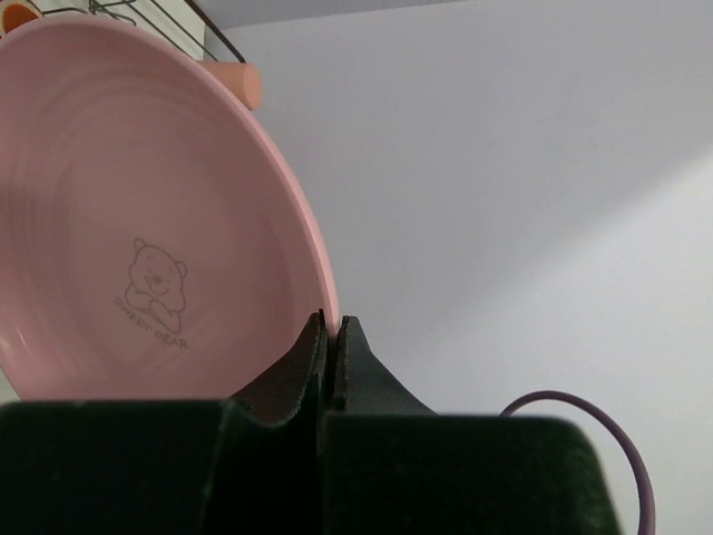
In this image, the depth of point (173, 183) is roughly 154 millimeters.
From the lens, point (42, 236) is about 183 millimeters away.
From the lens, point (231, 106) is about 132 millimeters away.
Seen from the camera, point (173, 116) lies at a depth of 144 millimeters.
